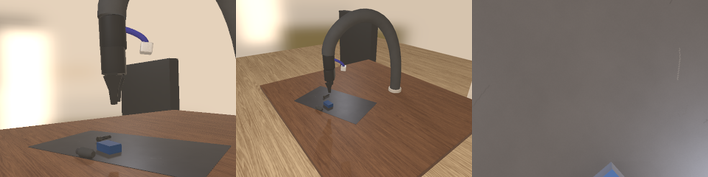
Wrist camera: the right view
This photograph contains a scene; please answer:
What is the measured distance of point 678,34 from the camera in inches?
8.91

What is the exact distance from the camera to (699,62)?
0.226 metres

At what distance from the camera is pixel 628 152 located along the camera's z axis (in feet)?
0.755

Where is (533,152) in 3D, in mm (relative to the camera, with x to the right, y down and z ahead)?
(-44, 50, 233)

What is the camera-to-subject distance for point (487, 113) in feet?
0.763

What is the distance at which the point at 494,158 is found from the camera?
0.766ft

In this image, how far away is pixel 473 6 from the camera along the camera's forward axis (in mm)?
231

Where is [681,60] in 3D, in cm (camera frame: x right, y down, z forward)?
(7.0, -2.1, 22.7)

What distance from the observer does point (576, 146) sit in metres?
0.231

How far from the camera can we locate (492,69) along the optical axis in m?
0.232

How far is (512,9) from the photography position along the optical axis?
9.05 inches
